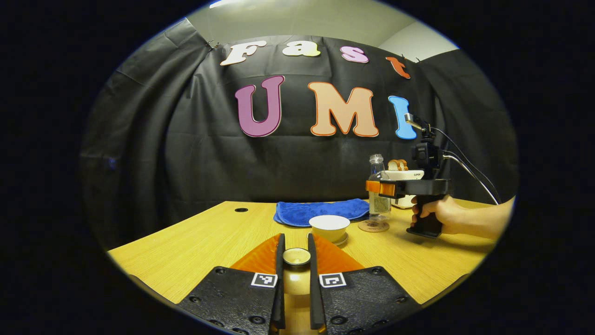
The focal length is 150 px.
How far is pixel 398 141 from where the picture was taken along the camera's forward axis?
654 mm

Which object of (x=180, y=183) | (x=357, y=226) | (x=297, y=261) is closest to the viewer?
(x=297, y=261)

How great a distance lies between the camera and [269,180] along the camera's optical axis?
0.682 meters

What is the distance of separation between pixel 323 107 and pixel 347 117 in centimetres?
13.0

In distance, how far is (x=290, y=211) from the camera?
1.519ft

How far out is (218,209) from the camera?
0.539 m

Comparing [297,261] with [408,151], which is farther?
[408,151]

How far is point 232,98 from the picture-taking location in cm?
64.9

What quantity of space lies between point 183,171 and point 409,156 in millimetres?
1194

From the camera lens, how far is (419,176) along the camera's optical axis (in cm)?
42.5

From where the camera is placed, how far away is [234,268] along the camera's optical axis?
0.251ft

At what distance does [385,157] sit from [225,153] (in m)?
0.801

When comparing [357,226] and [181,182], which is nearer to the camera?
[357,226]

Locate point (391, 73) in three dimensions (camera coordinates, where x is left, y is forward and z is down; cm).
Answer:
(-65.4, 64.4, -76.3)

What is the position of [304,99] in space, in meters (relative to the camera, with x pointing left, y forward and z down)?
(-0.040, 0.646, -0.396)

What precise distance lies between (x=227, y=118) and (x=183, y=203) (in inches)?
21.16

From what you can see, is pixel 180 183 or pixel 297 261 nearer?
pixel 297 261

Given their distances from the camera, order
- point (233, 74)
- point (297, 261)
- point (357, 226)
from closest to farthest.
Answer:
point (297, 261)
point (357, 226)
point (233, 74)

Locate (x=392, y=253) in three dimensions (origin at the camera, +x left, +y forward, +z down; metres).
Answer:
(-0.192, 0.207, 0.186)

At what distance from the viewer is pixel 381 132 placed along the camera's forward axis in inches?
25.85

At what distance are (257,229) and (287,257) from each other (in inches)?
12.41

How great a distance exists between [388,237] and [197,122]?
0.940 m

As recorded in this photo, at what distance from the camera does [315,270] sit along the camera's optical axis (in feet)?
0.261
